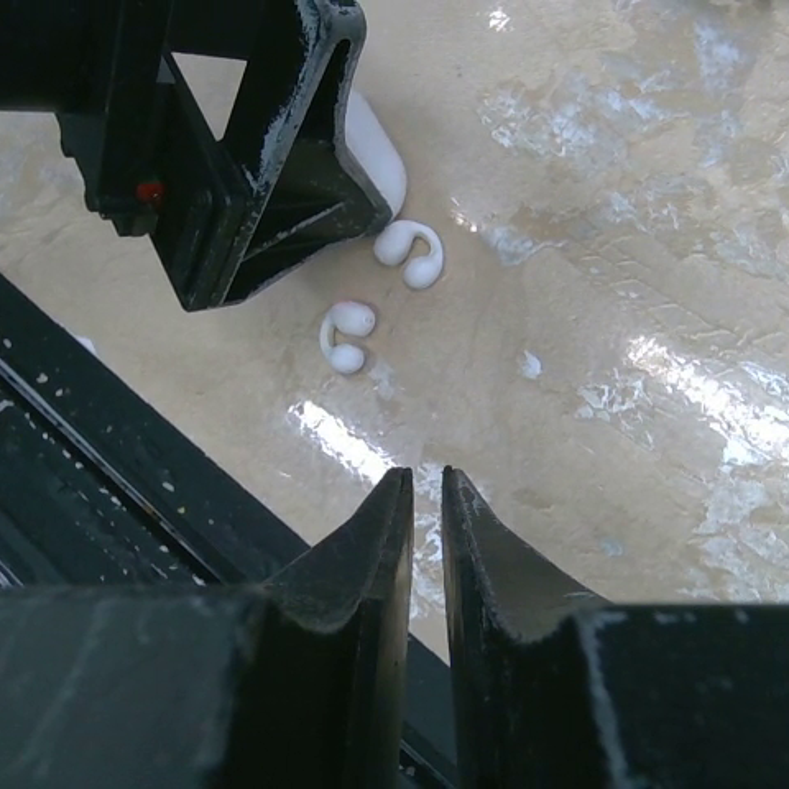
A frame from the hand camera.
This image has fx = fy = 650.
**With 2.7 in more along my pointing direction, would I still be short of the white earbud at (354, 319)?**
Yes

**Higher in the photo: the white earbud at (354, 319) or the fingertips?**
The white earbud at (354, 319)

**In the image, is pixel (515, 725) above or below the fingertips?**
Below

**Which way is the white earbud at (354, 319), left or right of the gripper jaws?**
Left

